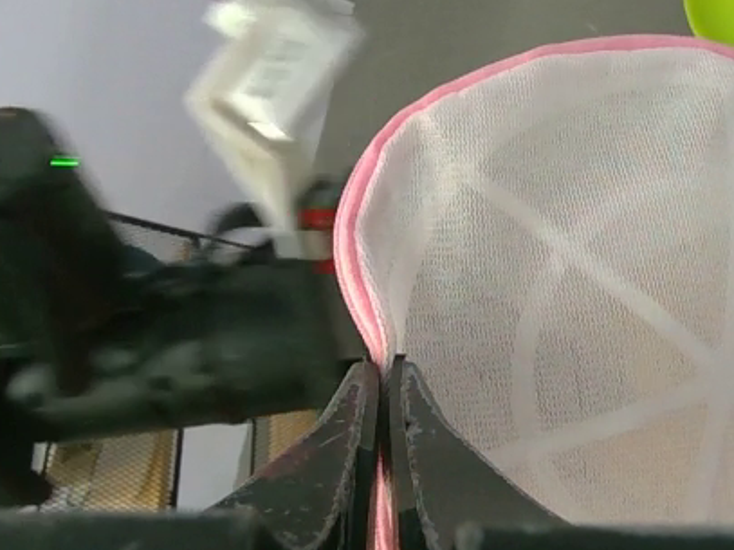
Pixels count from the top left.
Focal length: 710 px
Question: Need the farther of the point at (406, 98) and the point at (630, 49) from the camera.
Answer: point at (406, 98)

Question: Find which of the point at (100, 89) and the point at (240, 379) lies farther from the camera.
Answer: point at (100, 89)

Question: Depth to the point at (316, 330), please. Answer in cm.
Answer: 21.6

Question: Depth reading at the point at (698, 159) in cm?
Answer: 17.1

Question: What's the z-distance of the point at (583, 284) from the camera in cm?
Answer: 16.4

